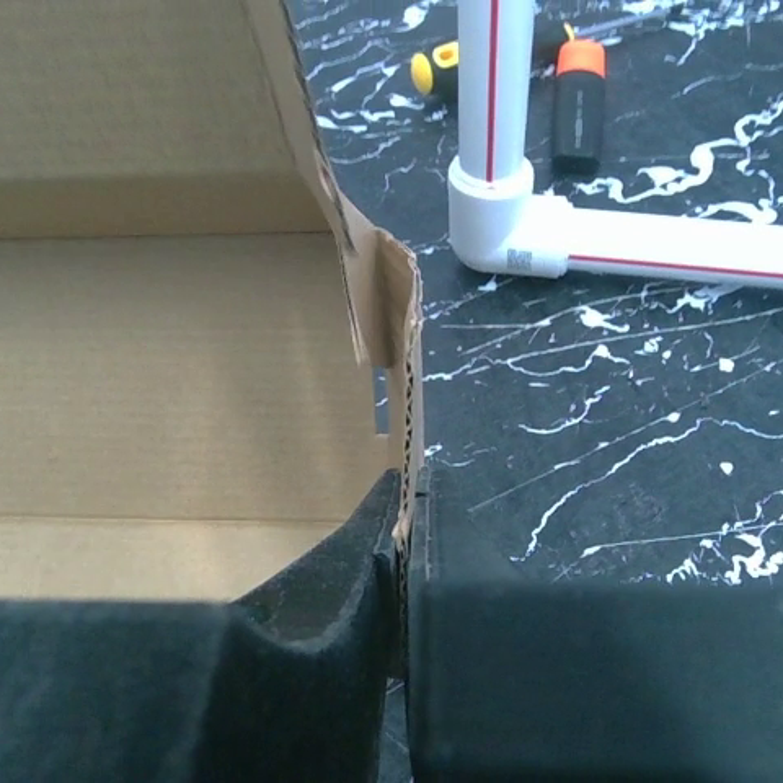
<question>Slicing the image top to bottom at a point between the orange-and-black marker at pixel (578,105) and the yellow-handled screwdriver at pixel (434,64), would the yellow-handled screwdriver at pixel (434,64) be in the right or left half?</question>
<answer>Left.</answer>
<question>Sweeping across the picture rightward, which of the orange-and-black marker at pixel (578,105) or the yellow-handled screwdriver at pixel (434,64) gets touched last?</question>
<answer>The orange-and-black marker.</answer>
